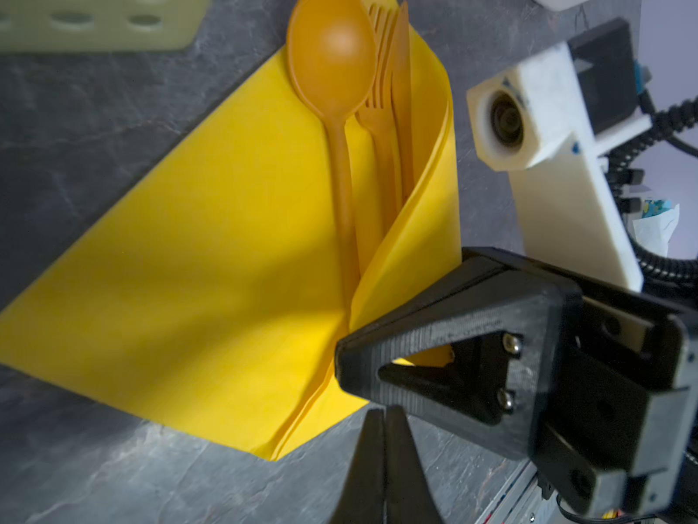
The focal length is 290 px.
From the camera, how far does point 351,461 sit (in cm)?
7.8

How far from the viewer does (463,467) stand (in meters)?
0.233

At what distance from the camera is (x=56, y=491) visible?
103 mm

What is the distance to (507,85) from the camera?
3.54 inches

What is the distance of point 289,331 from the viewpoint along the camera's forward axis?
138 mm

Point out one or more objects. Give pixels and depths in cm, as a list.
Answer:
- spoon (333,55): 12.7 cm
- paper napkin (182,272): 11.3 cm
- utensils (380,149): 15.2 cm

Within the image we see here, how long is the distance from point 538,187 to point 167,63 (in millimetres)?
141

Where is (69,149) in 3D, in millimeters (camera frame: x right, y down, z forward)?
(-82, -31, 96)

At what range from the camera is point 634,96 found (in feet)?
0.289

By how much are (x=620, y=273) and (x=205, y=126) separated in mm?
158

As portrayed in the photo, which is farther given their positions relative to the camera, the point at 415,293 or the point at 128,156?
the point at 415,293

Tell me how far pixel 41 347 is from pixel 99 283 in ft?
0.070

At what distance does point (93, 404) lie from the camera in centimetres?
10.5

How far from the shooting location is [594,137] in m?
0.090

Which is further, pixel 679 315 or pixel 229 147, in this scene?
pixel 229 147

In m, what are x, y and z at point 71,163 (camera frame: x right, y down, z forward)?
(-0.082, -0.027, 0.096)

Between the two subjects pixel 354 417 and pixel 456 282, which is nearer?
pixel 456 282

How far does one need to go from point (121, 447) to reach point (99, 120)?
0.101 m
